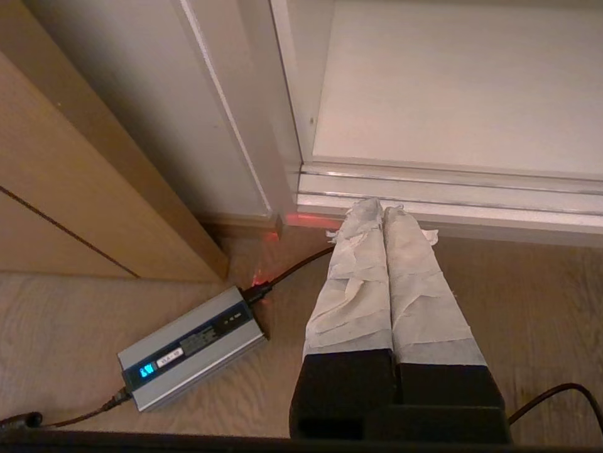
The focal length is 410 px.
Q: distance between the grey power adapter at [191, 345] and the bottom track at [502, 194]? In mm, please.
592

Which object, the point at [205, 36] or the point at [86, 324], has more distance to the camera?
point at [86, 324]

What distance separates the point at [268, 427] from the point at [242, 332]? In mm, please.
153

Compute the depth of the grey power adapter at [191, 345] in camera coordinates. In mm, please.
659

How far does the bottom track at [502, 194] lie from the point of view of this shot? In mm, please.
705

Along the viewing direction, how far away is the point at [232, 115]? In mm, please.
501

